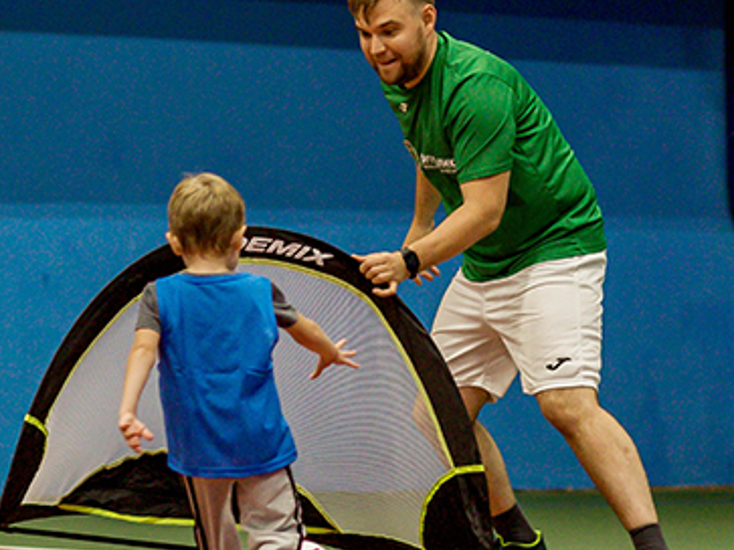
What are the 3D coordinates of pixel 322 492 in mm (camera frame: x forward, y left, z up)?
(9130, 163, -798)

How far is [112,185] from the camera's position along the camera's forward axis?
1424 centimetres

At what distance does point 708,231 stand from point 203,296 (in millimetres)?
8980

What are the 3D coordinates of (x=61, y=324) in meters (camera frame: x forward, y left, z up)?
(14.10, 1.73, -0.28)

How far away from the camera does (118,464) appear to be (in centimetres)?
907

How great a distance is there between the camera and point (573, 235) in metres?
8.77

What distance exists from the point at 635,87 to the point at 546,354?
7.12 m

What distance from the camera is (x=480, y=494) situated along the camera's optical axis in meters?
8.58

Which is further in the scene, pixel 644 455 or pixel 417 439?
pixel 644 455

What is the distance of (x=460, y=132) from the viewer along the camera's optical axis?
8.49 meters

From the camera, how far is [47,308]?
14.1 meters

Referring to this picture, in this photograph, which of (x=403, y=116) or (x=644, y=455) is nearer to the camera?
(x=403, y=116)

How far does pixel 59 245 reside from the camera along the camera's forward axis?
1413cm

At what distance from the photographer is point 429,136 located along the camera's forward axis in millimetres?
8610

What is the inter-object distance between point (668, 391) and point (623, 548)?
14.5ft

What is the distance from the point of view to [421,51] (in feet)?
27.7

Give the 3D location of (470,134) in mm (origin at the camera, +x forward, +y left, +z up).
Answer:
(8459, -352, 480)

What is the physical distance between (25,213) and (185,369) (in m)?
7.10

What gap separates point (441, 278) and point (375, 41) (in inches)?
239

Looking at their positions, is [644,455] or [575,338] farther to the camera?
[644,455]

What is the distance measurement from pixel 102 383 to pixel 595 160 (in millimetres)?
6719
